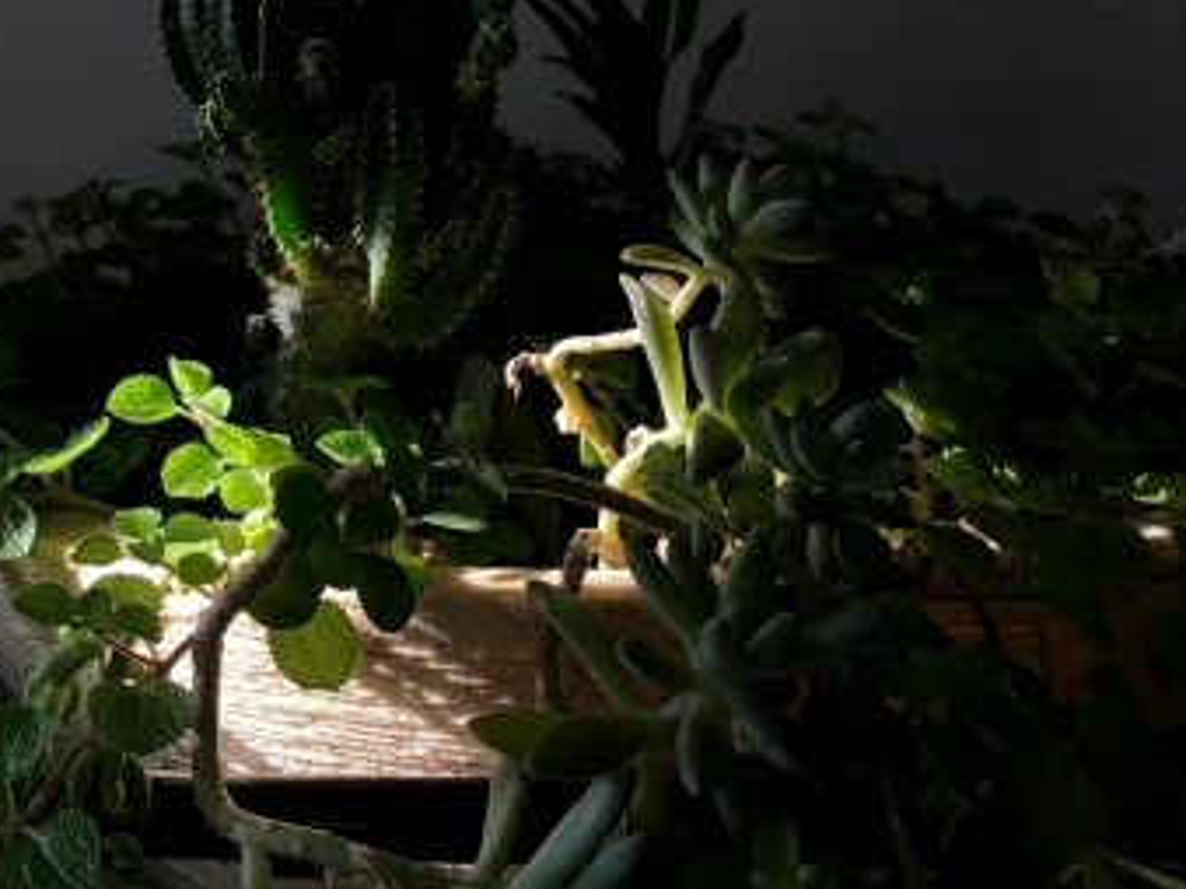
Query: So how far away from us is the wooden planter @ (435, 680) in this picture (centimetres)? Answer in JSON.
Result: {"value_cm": 66.0}
